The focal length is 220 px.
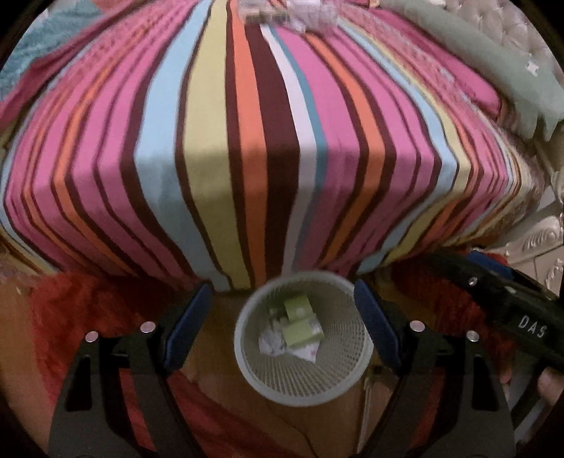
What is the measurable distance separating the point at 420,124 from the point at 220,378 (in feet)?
2.187

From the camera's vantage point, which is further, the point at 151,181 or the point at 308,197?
the point at 308,197

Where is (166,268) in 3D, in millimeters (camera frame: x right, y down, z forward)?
(-149, 52, 250)

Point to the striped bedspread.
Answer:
(275,140)

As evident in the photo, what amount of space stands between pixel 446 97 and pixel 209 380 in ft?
2.688

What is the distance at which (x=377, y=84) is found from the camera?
0.591 ft

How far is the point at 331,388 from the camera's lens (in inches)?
12.34

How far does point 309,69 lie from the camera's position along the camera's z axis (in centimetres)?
16.7

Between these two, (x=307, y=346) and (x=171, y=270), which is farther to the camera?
(x=307, y=346)

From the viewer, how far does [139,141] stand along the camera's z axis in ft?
0.406

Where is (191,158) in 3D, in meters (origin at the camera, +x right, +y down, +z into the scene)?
(-0.061, -0.048, 0.132)

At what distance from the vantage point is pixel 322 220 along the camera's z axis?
20.9 cm

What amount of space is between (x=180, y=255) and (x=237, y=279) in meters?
0.115

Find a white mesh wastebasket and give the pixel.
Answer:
[347, 379]

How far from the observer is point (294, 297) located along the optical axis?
1.568 ft

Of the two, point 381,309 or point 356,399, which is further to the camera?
point 356,399

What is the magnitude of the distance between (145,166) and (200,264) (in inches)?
6.05

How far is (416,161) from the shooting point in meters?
0.165

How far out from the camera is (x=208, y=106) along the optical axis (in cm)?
13.7
